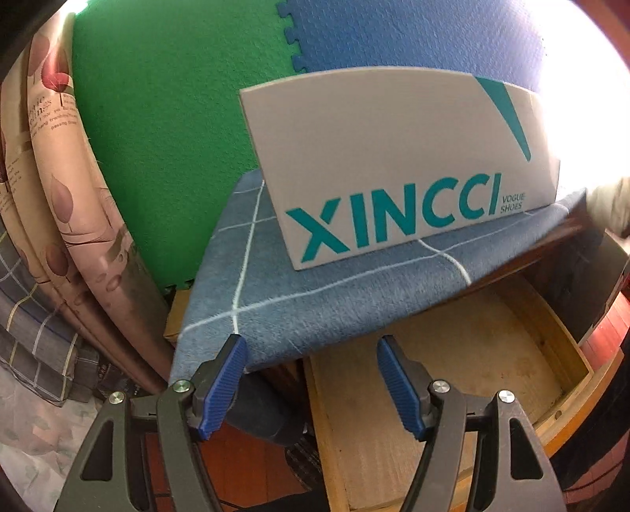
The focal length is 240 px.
The distance between the camera and the spot at pixel (297,271) comes out to 15.7cm.
The distance between the camera and the spot at pixel (258,67) comes out to 37.0cm.
The distance between the camera and the spot at pixel (192,318) comes out to 14.1cm.
